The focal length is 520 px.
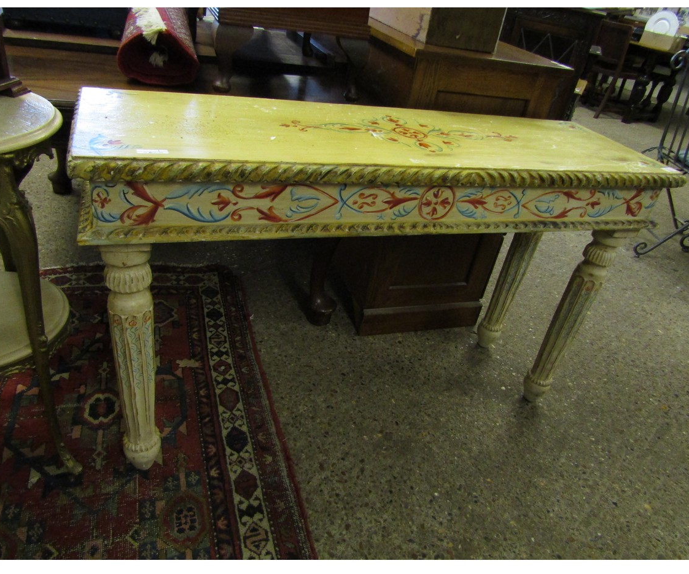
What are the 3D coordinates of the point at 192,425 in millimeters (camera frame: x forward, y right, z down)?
(1326, -386, 353)

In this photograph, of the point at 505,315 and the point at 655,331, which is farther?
the point at 655,331

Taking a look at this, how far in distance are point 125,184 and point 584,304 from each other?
44.6 inches

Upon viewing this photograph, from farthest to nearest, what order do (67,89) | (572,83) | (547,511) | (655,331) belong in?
(572,83)
(655,331)
(67,89)
(547,511)

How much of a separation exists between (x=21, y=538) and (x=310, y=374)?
788mm

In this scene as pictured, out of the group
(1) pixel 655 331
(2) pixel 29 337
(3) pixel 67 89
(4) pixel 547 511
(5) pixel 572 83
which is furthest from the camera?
(5) pixel 572 83

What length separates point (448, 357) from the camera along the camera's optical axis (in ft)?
5.66

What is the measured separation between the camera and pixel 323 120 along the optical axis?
115 cm

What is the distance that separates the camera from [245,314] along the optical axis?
1.76m

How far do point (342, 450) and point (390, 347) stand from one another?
0.48m

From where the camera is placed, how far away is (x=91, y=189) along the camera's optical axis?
80 cm

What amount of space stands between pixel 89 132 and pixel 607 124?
4.99 metres

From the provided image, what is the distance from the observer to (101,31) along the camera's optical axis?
204 centimetres

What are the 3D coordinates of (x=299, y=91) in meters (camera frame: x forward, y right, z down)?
(1.95, -0.17, -0.74)

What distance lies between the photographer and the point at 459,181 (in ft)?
3.28

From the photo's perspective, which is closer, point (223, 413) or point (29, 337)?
point (29, 337)

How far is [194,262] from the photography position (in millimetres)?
1994

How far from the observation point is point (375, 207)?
3.27 ft

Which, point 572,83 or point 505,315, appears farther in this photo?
point 572,83

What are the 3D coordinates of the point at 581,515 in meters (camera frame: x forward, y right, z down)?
(1.27, 0.58, 0.56)

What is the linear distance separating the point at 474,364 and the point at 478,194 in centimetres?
82

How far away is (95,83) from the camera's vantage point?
5.29 ft

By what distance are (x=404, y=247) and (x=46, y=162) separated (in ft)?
6.48
